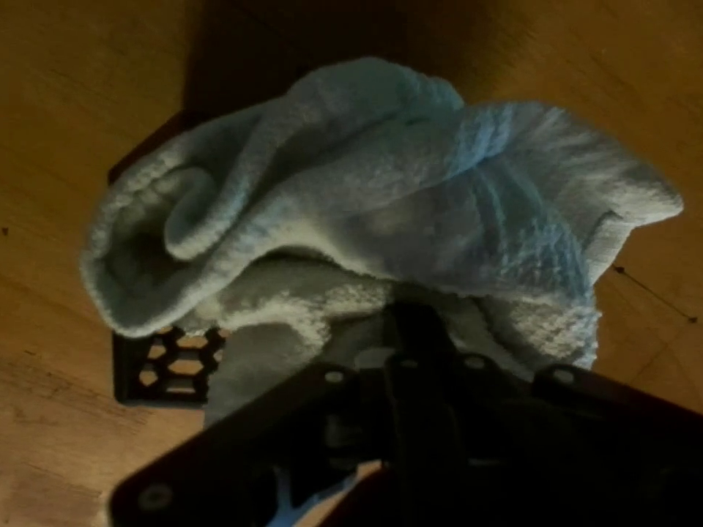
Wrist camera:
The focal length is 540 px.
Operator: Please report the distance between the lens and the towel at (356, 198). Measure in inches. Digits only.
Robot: 5.8
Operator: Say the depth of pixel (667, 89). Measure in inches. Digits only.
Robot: 11.7
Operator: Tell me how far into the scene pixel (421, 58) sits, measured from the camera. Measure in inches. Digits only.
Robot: 10.8
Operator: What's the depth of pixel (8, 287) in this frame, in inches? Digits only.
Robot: 11.5
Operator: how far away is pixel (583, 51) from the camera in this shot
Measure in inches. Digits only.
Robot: 11.1
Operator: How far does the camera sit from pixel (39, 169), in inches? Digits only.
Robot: 10.6
